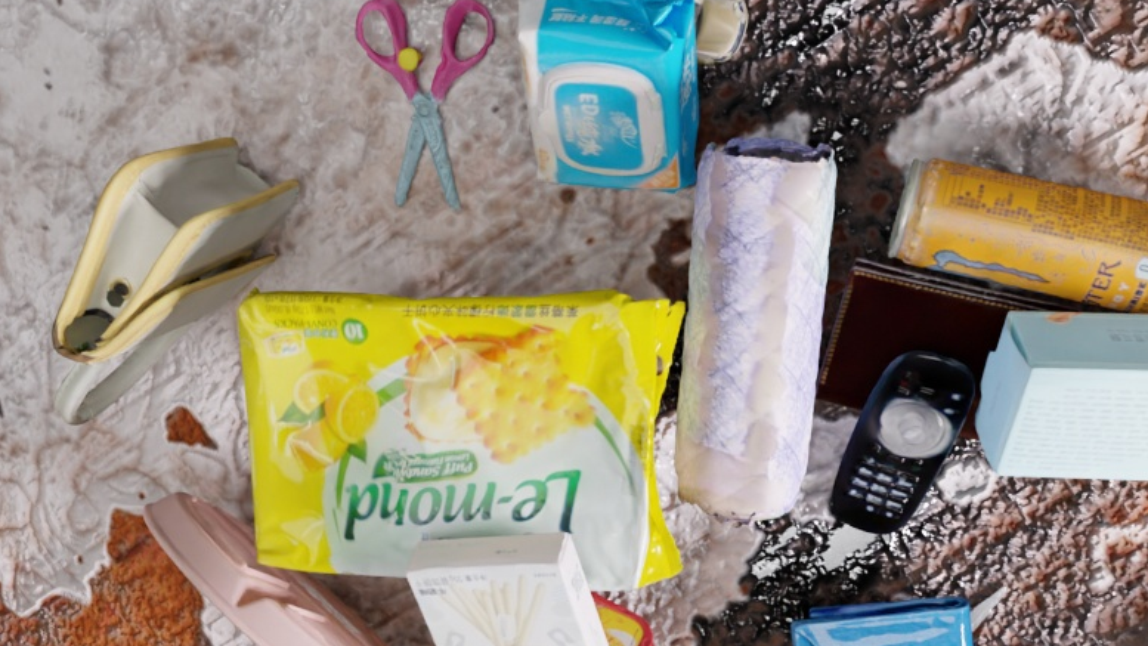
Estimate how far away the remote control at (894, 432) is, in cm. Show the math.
Opposite edges: (942, 354), (860, 529)
Real size across the line of sight: about 11.0 cm
Size in the image = sqrt((942 - 860)^2 + (529 - 354)^2) = 193 px
Focal length: about 1360 px
Depth = focal length * real size / size in the image = 1360 * 11.0 / 193 = 77.5 cm
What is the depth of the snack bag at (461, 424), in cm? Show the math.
Opposite edges: (249, 441), (655, 441)
Real size across the line of sight: about 21.8 cm
Size in the image = 655 - 249 = 406 px
Depth = focal length * real size / size in the image = 1360 * 21.8 / 406 = 73.0 cm
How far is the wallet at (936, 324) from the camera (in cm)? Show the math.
Opposite edges: (853, 264), (1086, 309)
Real size across the line of sight: about 13.1 cm
Size in the image = sqrt((1086 - 853)^2 + (309 - 264)^2) = 237 px
Depth = focal length * real size / size in the image = 1360 * 13.1 / 237 = 75.2 cm
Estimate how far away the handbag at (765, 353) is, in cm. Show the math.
Opposite edges: (770, 137), (740, 521)
Real size across the line of sight: about 20.8 cm
Size in the image = sqrt((770 - 740)^2 + (521 - 137)^2) = 385 px
Depth = focal length * real size / size in the image = 1360 * 20.8 / 385 = 73.5 cm
